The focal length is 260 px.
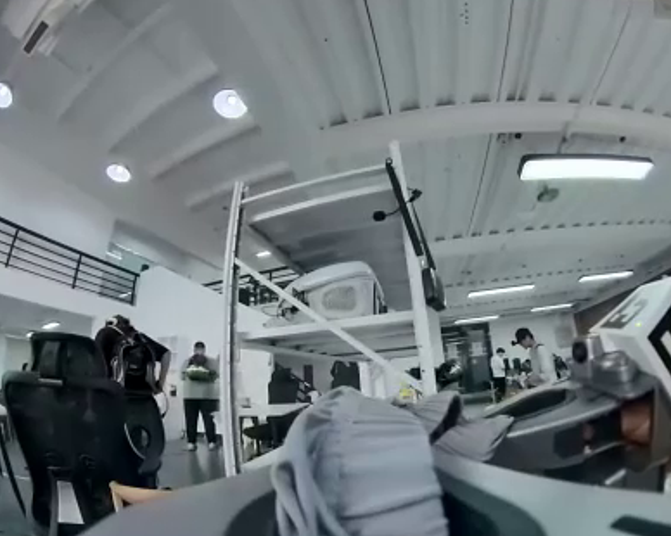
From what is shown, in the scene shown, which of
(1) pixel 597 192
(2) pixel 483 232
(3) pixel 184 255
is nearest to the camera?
(1) pixel 597 192

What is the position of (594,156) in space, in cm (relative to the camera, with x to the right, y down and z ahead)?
(174.9, -88.2, 128.3)

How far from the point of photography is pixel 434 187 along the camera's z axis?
2325mm

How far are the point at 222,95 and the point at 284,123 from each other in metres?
3.247

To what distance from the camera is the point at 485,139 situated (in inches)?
68.36

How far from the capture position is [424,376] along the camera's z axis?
1.796ft

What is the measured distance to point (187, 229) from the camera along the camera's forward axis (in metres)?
7.427

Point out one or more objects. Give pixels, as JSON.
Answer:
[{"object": "cloth", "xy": [357, 479]}]

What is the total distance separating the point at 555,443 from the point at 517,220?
3365mm

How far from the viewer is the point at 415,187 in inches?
92.41

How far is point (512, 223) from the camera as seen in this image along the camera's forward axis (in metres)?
2.761

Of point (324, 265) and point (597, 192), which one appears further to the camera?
point (597, 192)

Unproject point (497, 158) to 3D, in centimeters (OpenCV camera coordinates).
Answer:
(129.8, -96.3, 188.9)

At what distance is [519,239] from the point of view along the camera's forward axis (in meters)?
2.940

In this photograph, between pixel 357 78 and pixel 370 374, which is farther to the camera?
pixel 370 374

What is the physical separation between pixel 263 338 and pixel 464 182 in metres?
2.240

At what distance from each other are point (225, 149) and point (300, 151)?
501.0 centimetres

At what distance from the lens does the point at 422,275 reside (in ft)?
2.071
